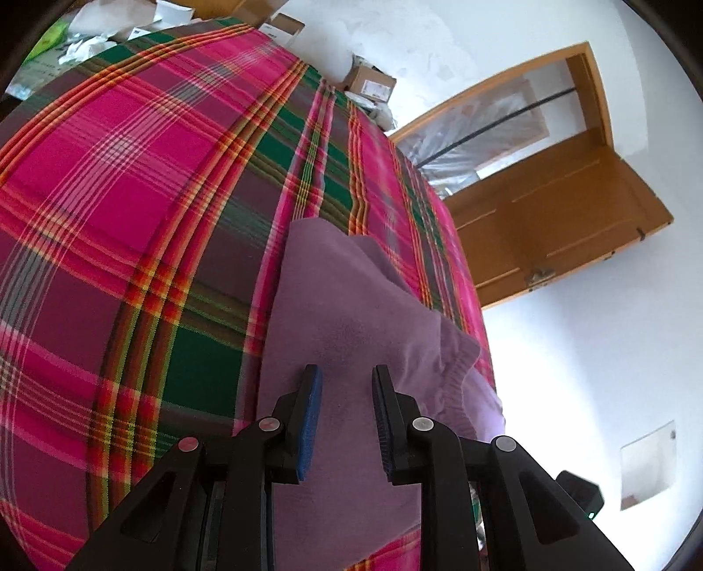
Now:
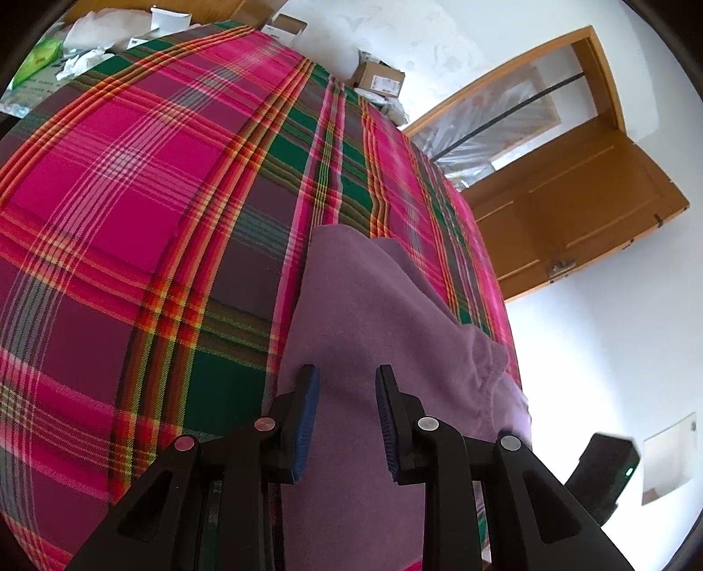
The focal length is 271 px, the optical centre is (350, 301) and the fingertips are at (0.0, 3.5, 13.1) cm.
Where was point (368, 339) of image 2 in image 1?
[347, 331]
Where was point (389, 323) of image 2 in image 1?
[366, 317]
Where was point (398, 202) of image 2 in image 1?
[378, 203]
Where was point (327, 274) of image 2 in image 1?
[305, 266]
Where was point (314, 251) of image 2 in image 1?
[292, 242]
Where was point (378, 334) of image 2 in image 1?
[356, 327]
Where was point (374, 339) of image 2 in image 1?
[352, 331]
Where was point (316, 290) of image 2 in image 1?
[295, 281]
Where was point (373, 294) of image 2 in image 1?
[350, 288]
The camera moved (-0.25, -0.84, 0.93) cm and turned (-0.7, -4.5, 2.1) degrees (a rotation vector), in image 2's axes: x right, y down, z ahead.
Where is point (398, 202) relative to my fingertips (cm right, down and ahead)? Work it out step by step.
Match in image 1: (378, 203)
Lens distortion: small
Corrected for the turn = (378, 203) rotated by (0.7, 4.5, -2.1) degrees = (396, 197)
Shift in y = 197 - 202 = -5 px, too small to triangulate
Depth by eye ≈ 31.4 cm
Right of the camera ≈ 5.9 cm
Down from the camera ≈ -12.2 cm
From the fingertips = (right, down, depth) - fingertips = (5.9, -12.2, 31.4) - (0.0, 3.5, 13.1) = (5.9, -15.7, 18.3) cm
Between the fingers? no
